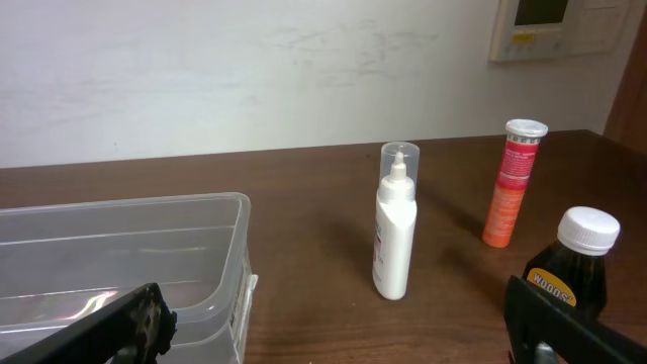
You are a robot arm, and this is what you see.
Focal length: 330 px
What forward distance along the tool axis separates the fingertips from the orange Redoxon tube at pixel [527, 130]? about 21.5 cm
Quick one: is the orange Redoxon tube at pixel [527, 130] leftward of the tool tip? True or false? false
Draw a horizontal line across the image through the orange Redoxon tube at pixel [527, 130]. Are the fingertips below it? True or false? true
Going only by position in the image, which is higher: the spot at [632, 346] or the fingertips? the fingertips
